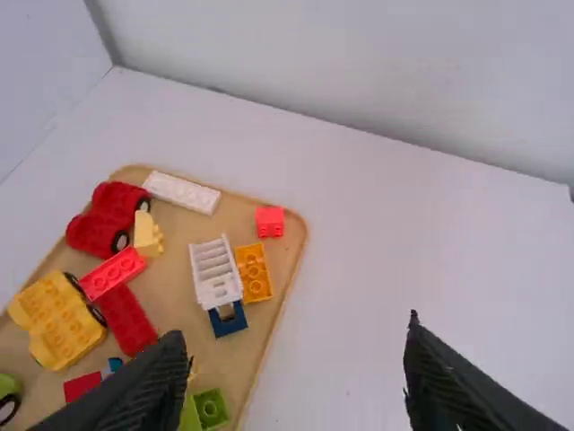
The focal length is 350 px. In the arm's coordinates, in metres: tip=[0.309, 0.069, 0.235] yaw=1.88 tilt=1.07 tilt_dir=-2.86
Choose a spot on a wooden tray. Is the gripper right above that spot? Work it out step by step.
Wooden tray: pixel (230, 361)
Where the gripper would land: (286, 427)
Error right in the picture ≈ -0.056 m
Error up in the picture ≈ 0.058 m
Picture right, in the arm's axes = (cos(yaw), sin(yaw)) = (cos(1.88), sin(1.88)) = (-0.304, 0.953)
Picture up, in the arm's axes = (-sin(yaw), cos(yaw)) = (-0.953, -0.304)
Move = error right * picture right + error up * picture up = -0.056 * (-0.304, 0.953) + 0.058 * (-0.953, -0.304) = (-0.038, -0.071) m
Target = tip + move = (0.309, 0.069) + (-0.038, -0.071) = (0.271, -0.002) m
Length of the move = sqrt((-0.038)^2 + (-0.071)^2) = 0.081 m
Lined up (within 0.02 m)? 0.081 >= 0.02, so no
